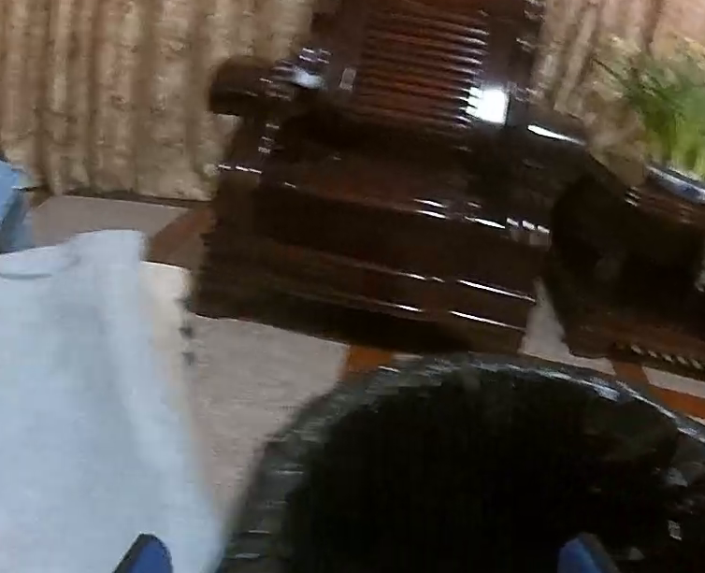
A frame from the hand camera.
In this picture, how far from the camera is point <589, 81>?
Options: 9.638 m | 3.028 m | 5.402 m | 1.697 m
1.697 m
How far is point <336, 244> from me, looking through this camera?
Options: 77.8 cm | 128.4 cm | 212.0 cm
128.4 cm
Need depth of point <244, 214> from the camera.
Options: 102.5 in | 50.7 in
50.7 in
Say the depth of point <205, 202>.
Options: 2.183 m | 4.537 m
2.183 m
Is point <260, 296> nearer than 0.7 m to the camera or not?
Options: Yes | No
No
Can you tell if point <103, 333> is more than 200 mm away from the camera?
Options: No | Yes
Yes
